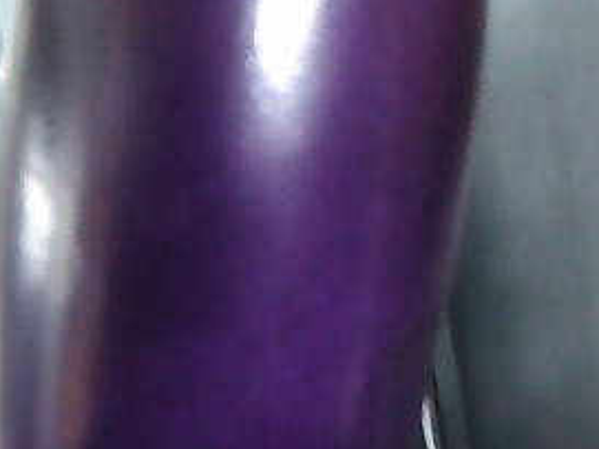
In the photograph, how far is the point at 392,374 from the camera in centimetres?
9.3

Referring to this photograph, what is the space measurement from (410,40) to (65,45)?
0.03 meters

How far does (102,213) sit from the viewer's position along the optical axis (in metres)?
0.08

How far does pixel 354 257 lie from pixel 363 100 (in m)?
0.01

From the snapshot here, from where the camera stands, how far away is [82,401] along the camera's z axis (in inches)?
3.42

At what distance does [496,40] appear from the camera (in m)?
0.20

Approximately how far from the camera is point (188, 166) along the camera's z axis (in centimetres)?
8.1

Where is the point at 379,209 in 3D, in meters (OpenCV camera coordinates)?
(0.007, -0.001, 0.086)

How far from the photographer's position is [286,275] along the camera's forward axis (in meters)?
0.08

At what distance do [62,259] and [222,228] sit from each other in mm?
15

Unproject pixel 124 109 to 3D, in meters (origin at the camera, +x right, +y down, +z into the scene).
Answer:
(-0.014, -0.010, 0.081)

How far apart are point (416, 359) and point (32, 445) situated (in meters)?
0.04

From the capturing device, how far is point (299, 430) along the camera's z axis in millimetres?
88

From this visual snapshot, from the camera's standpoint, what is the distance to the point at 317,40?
0.263 ft

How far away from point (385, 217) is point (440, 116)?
10mm

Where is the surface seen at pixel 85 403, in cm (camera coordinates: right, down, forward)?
(-1.9, 1.6, 8.7)

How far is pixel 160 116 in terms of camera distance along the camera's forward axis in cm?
8.1

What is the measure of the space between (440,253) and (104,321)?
0.03 meters
